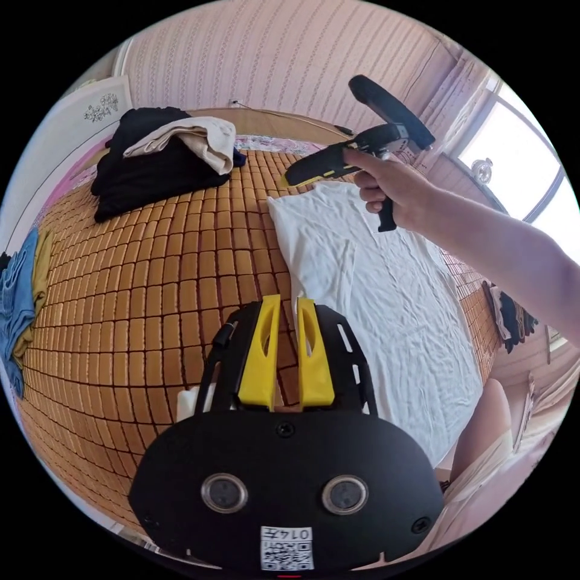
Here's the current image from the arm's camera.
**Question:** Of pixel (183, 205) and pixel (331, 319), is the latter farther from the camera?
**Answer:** No

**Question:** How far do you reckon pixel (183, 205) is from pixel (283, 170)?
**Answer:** About 262 millimetres

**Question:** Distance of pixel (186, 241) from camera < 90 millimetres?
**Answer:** No

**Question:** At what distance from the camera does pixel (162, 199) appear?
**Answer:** About 223 millimetres

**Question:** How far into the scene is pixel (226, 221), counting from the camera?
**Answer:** About 234 millimetres

